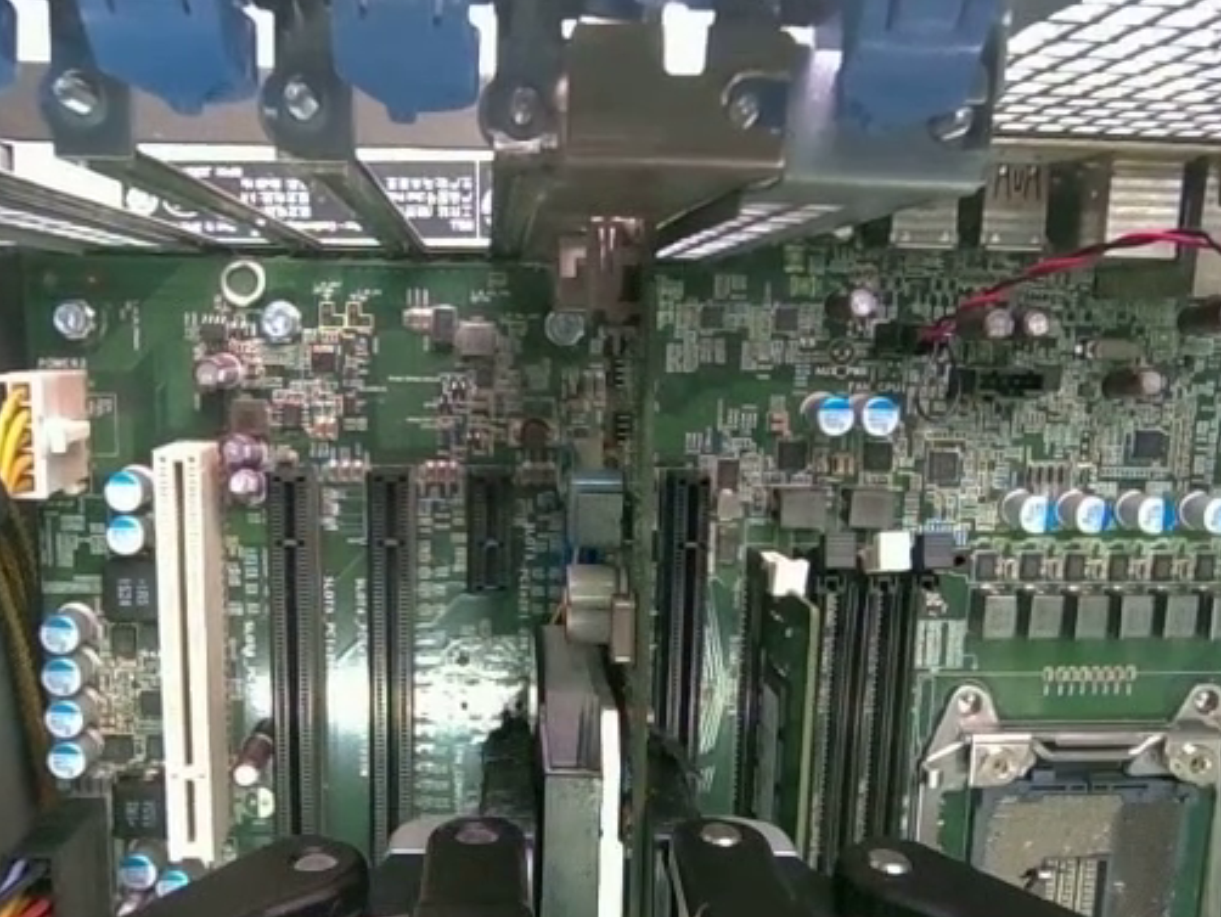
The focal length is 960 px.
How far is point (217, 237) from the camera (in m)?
0.177
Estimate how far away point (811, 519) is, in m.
0.204
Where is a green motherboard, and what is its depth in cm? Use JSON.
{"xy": [441, 358], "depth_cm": 20.0}
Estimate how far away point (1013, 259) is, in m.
0.199
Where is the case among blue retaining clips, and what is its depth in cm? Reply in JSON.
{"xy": [672, 113], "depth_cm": 8.9}
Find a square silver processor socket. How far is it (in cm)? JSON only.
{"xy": [1086, 782], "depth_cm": 21.7}
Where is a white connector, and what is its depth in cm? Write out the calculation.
Position in the image: (190, 623)
Edge pixels: (185, 441), (202, 861)
Size in pixels = sqrt((202 - 185)^2 + (861 - 441)^2) = 420 px
True size: about 8.7 cm
Distance from the camera = focal length * true size / size in pixels = 960 * 8.7 / 420 = 19.9 cm
